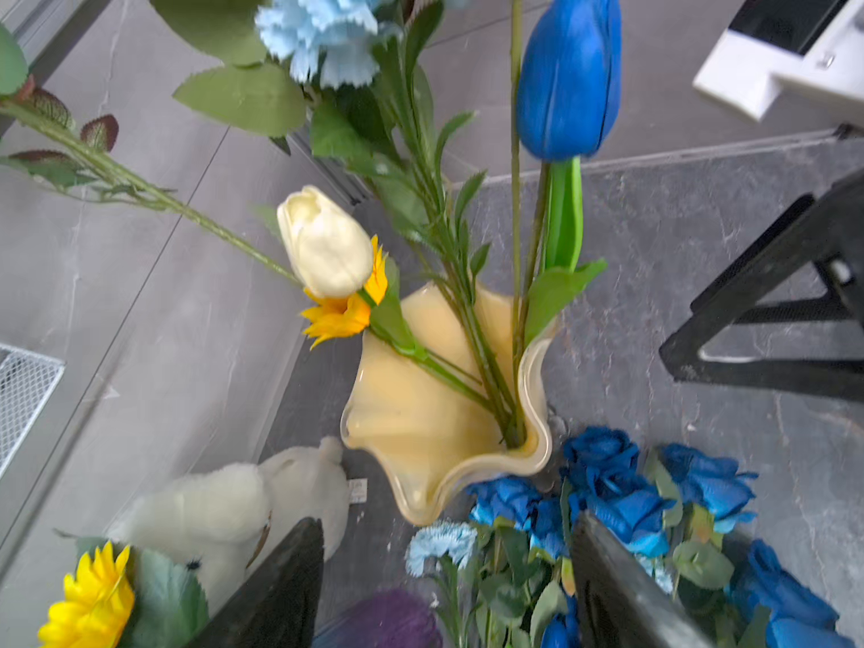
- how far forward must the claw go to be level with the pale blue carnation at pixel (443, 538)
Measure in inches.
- 6.9 inches
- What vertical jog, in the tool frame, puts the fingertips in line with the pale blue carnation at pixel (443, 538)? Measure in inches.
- 9.5 inches down
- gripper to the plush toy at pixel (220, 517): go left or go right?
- left
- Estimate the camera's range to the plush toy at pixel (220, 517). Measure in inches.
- 13.0 inches
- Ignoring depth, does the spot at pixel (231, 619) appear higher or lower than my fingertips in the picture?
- lower
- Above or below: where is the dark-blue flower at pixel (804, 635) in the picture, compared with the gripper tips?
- below
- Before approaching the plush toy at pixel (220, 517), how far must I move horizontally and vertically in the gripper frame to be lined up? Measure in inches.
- 7.7 inches left, 7.8 inches down
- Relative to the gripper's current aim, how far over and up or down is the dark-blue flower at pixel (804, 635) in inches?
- 9.1 inches right, 7.4 inches down
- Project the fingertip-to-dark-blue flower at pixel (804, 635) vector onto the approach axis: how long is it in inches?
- 2.8 inches
